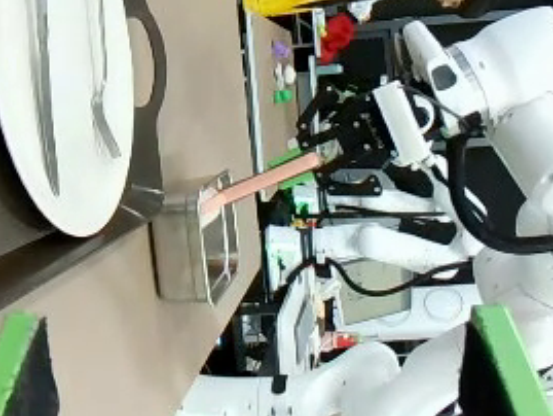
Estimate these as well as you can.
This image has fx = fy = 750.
lens-to-spot at (284, 134) distance	2.751 meters.
the spot at (496, 120) distance to camera	0.757 meters.
farther target (the spot at (29, 124), the spot at (134, 357))	The spot at (134, 357).
depth of the spot at (377, 402)	1.194 meters.
lens-to-spot at (109, 198) distance	0.568 meters.
the spot at (70, 291) camera range	0.538 meters.
